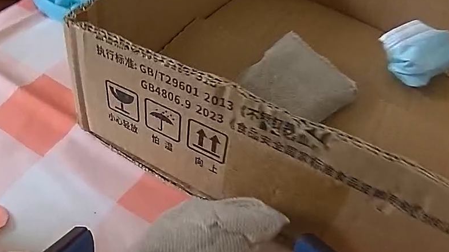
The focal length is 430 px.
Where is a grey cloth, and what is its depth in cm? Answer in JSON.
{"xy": [293, 78], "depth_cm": 24.8}
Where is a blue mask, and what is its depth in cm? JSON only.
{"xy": [421, 51], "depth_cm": 27.1}
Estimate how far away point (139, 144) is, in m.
0.228
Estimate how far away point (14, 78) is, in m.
0.284
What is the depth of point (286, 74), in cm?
24.8
